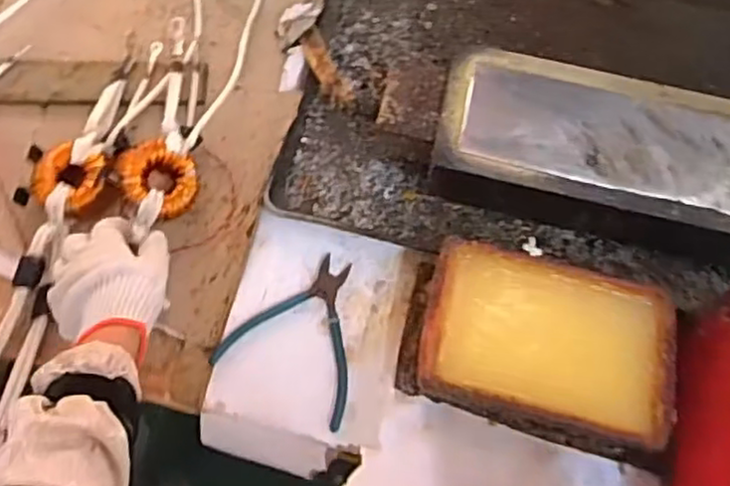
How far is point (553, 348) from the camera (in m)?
0.560
